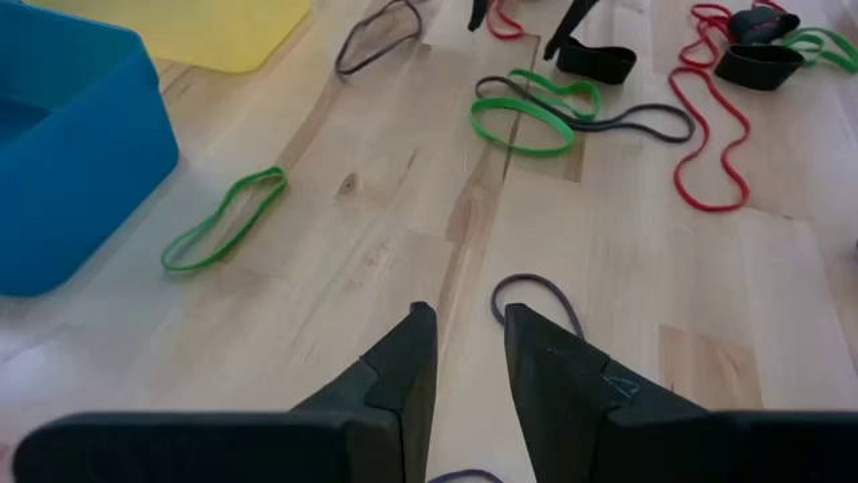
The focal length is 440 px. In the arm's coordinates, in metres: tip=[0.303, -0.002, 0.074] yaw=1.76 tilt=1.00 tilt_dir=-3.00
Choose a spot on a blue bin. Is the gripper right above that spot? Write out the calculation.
Blue bin: at (87, 140)
Going straight down, the gripper lands at: (444, 416)
Gap right in the image ≈ -0.158 m
Gap up in the image ≈ 0.100 m
Image right, in the arm's axes = (cos(yaw), sin(yaw)) = (cos(1.76), sin(1.76)) = (-0.188, 0.982)
Image up, in the arm's axes = (-sin(yaw), cos(yaw)) = (-0.982, -0.188)
Move = gap right × image right + gap up × image up = -0.158 × (-0.188, 0.982) + 0.100 × (-0.982, -0.188) = (-0.068, -0.174) m
Goal = tip + move = (0.303, -0.002) + (-0.068, -0.174) = (0.235, -0.176) m
Distance to move = √((-0.068)² + (-0.174)²) = 0.187 m
Lined up (within 0.02 m)? 0.187 ≥ 0.02, so no
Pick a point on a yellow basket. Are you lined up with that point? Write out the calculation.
Yellow basket: at (219, 34)
Going straight down, the gripper lands at: (444, 416)
Gap right in the image ≈ -0.143 m
Gap up in the image ≈ 0.224 m
Image right, in the arm's axes = (cos(yaw), sin(yaw)) = (cos(1.76), sin(1.76)) = (-0.188, 0.982)
Image up, in the arm's axes = (-sin(yaw), cos(yaw)) = (-0.982, -0.188)
Move = gap right × image right + gap up × image up = -0.143 × (-0.188, 0.982) + 0.224 × (-0.982, -0.188) = (-0.193, -0.183) m
Goal = tip + move = (0.303, -0.002) + (-0.193, -0.183) = (0.110, -0.185) m
Distance to move = √((-0.193)² + (-0.183)²) = 0.266 m
Lined up (within 0.02 m)? 0.266 ≥ 0.02, so no
